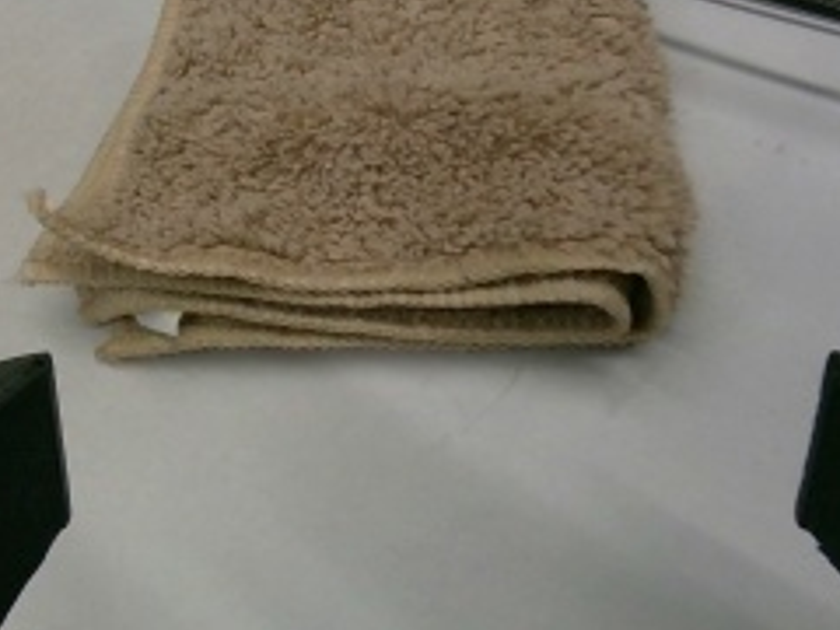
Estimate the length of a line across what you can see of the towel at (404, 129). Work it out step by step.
Actual span ≈ 12.5 cm
Endpoints: (103, 136), (673, 123)
Apparent span = sqrt((673 - 103)^2 + (136 - 123)^2) = 570 px
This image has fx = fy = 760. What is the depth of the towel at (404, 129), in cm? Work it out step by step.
Depth = focal length * actual span / apparent span = 760 * 12.5 / 570 = 16.7 cm
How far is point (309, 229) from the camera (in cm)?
15.3
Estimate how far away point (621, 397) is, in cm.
14.0
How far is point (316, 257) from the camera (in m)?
0.148
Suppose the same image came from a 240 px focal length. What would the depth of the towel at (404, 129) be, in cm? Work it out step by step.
Depth = focal length * actual span / apparent span = 240 * 12.5 / 570 = 5.3 cm
